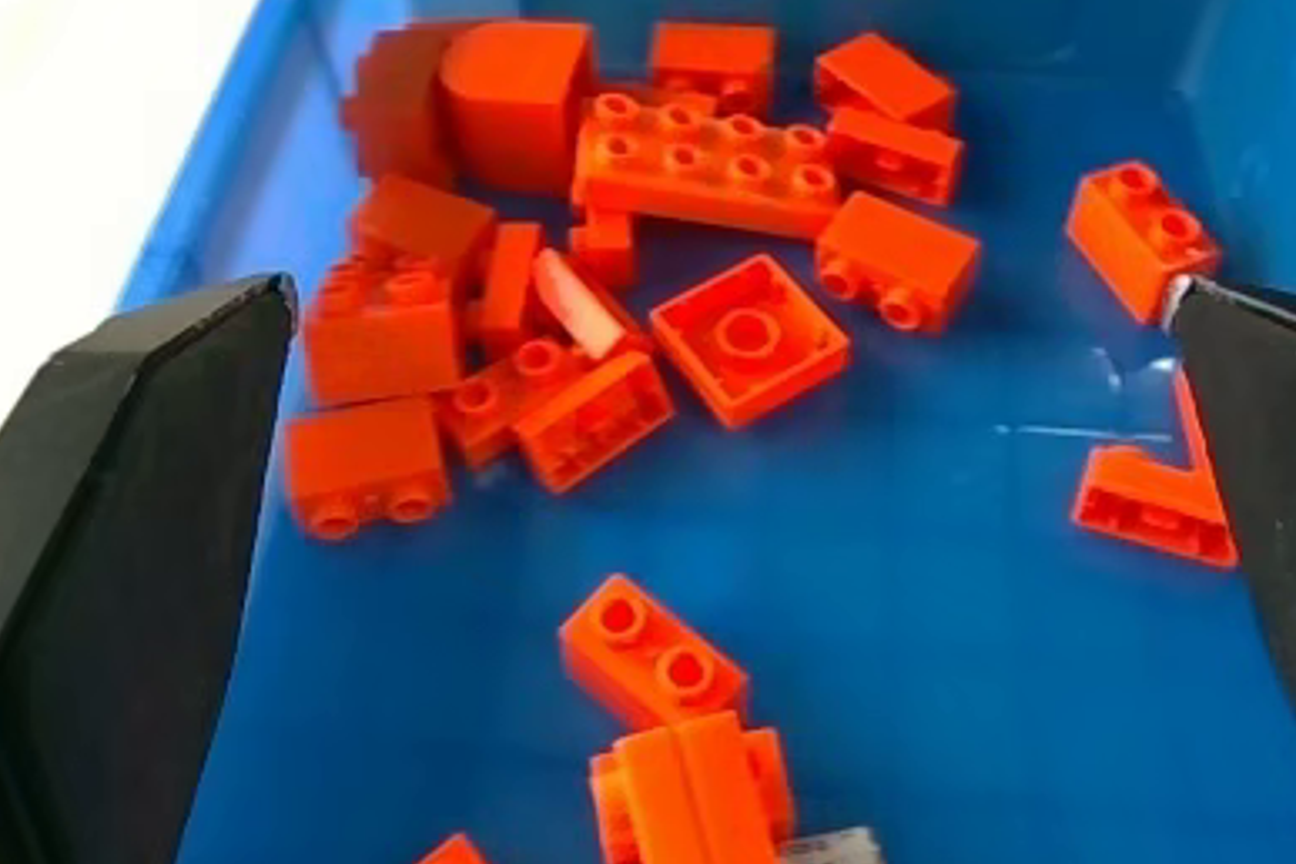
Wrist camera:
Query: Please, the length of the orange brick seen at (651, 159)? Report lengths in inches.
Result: 2.2
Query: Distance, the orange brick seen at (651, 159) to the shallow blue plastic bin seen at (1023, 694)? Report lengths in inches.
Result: 5.2
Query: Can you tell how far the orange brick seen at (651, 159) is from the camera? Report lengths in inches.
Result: 11.6
